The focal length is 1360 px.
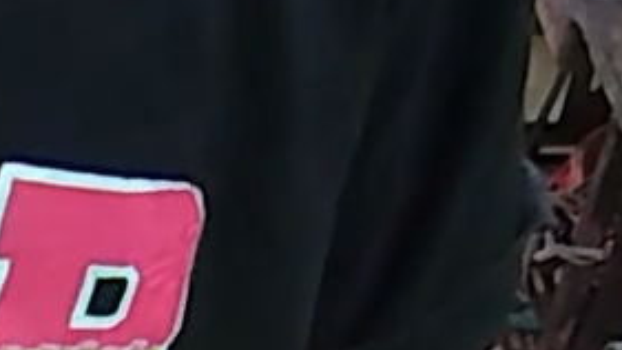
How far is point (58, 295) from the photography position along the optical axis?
0.720 ft

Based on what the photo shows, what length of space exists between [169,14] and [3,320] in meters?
0.054

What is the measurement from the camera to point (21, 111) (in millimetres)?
207

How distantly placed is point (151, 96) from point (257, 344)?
0.198 ft

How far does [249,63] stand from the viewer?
23.1cm

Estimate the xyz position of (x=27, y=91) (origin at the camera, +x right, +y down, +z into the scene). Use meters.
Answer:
(-0.042, -0.012, 0.207)

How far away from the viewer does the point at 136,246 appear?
227 mm

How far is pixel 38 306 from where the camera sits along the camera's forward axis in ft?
0.713

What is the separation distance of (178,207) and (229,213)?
0.011 m

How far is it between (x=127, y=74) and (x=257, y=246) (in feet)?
0.147

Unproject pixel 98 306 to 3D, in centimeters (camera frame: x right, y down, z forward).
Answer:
(-3.5, 2.2, 22.6)

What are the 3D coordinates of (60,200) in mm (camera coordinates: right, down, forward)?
(-38, 4, 214)

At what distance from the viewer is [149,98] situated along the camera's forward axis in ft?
0.721

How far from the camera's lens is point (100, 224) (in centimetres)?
22.1

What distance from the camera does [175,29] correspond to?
8.71 inches

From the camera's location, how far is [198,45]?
0.224 meters

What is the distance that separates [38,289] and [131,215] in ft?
0.063

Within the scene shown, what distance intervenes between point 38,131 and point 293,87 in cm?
4.8
